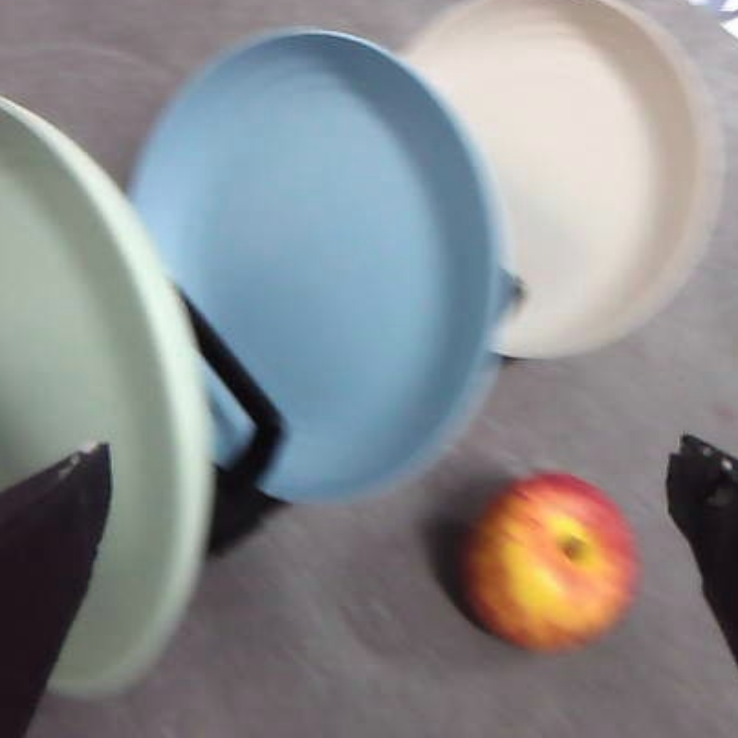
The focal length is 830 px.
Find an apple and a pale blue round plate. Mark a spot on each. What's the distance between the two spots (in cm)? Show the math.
Apple: at (550, 559), depth ≈ 34.7 cm
Pale blue round plate: at (310, 193), depth ≈ 37.9 cm
Gap in the image plane ≈ 18.8 cm
Depth gap = 37.9 - 34.7 = 3.2 cm
Distance = √(gap in the image plane² + depth gap²) = √(18.8² + 3.2²) = 19.1 cm
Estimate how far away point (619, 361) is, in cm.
52.0
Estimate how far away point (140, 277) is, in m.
0.240
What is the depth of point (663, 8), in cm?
86.3
